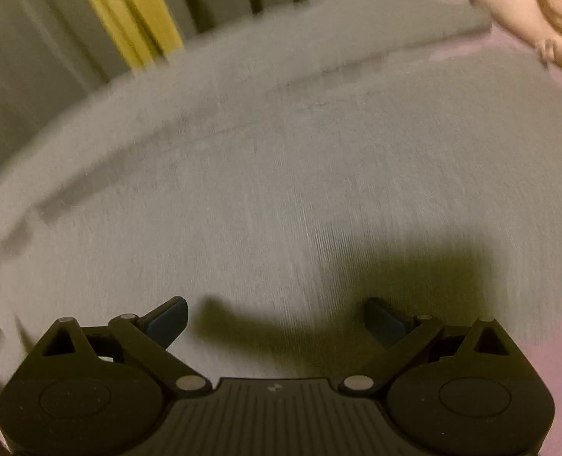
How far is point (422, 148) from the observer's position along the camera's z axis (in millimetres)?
203

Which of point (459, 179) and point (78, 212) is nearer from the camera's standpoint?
point (459, 179)

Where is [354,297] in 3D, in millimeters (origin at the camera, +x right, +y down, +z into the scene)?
(47, 44, 173)

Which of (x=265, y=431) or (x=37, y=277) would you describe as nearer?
(x=265, y=431)

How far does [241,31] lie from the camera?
0.354m

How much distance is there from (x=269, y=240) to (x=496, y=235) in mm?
171

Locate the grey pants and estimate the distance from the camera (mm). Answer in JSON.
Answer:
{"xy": [272, 165], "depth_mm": 233}

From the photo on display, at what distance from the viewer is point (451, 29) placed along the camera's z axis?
0.263 m

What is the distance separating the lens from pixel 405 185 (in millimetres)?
195

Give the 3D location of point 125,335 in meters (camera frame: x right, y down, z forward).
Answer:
(-0.049, 0.034, 0.074)

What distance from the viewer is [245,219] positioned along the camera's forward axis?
22.0 cm

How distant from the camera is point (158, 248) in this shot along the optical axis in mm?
230

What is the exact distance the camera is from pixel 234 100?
0.269 metres

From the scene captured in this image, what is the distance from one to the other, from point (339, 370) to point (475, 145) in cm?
20.7

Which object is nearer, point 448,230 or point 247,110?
point 448,230

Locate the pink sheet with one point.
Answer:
[550, 374]

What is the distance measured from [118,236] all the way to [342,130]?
0.231 m

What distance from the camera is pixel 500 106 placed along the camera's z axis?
197 mm

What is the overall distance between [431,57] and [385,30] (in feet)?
0.270
